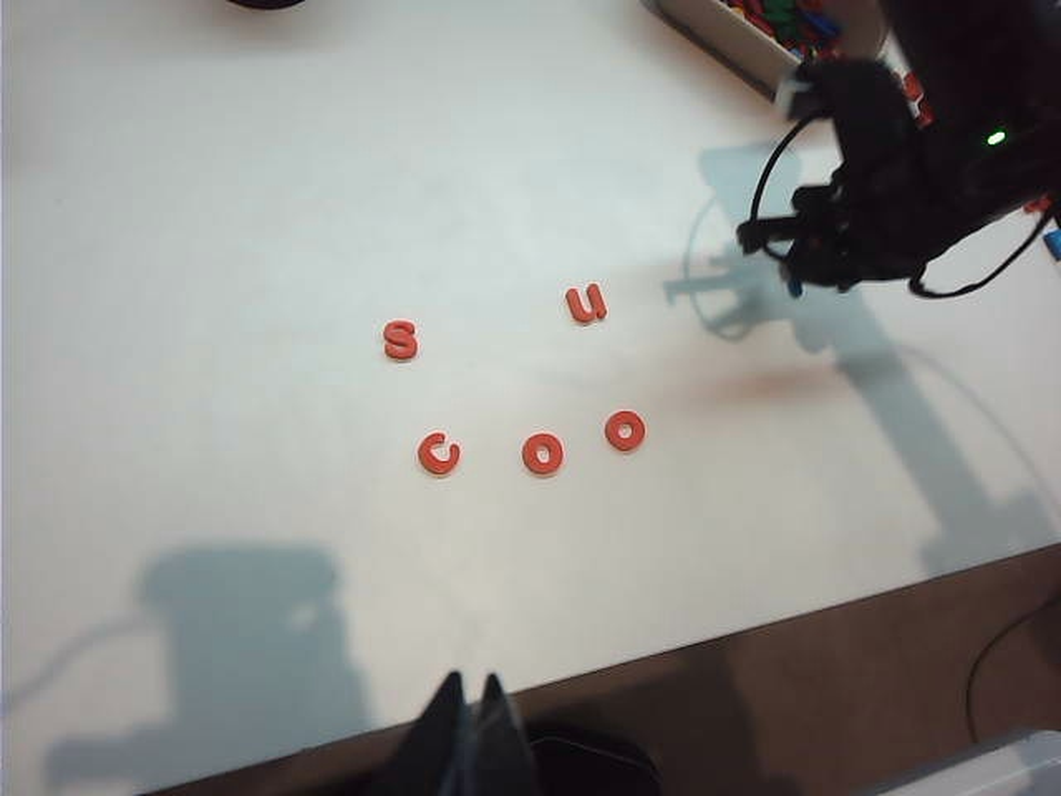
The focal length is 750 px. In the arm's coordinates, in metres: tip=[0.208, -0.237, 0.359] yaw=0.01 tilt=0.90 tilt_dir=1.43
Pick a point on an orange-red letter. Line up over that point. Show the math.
Orange-red letter: at (400, 332)
Spot straight below the gripper: (401, 698)
Offset right in the picture ≈ -0.020 m
Offset up in the picture ≈ 0.206 m
Picture right, in the arm's axes = (cos(yaw), sin(yaw)) = (cos(0.01), sin(0.01)) = (1.000, 0.010)
Picture up, in the arm's axes = (-sin(yaw), cos(yaw)) = (-0.010, 1.000)
Move = offset right · picture right + offset up · picture up = -0.020 · (1.000, 0.010) + 0.206 · (-0.010, 1.000) = (-0.022, 0.206) m
New position = tip + move = (0.208, -0.237) + (-0.022, 0.206) = (0.186, -0.031) m
Distance to move = √((-0.022)² + 0.206²) = 0.207 m
Lined up already (within 0.02 m)? 0.207 ≥ 0.02, so no
